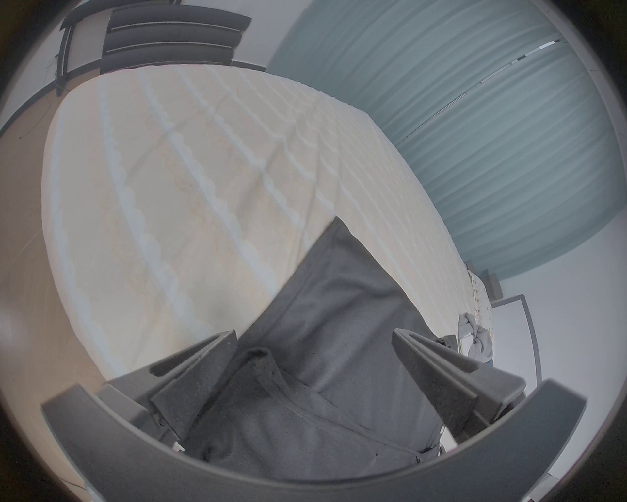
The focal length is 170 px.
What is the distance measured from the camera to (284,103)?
32.6 cm

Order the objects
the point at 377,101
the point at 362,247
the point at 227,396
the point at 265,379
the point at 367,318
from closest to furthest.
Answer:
the point at 227,396, the point at 265,379, the point at 367,318, the point at 362,247, the point at 377,101

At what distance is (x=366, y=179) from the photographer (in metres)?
0.397

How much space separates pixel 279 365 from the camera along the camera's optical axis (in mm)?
130

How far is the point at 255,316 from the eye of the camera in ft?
0.467

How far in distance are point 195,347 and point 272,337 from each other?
8.2cm

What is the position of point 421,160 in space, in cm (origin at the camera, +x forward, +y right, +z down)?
(113.9, 89.4, -73.8)

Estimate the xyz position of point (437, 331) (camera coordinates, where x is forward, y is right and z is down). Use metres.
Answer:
(0.361, 0.331, 0.213)

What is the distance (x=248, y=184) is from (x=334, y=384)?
0.242m

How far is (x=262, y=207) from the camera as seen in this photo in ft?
0.615

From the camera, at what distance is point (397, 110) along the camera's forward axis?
1.019 m

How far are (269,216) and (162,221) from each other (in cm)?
11.0

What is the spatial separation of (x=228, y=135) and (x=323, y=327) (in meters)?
0.276

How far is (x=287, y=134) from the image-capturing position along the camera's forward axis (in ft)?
0.894

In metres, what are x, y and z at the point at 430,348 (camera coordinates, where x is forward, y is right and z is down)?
(0.061, 0.054, 0.044)

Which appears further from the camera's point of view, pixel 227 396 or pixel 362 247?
pixel 362 247

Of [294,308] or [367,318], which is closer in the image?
[294,308]

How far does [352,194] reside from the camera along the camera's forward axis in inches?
12.64

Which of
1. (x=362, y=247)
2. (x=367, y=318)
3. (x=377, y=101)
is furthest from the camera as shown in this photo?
(x=377, y=101)

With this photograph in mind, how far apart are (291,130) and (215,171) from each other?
19.5cm

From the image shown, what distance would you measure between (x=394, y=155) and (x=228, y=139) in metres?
0.911

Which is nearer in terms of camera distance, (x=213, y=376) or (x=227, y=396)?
(x=213, y=376)

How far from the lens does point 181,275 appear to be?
11.7 centimetres
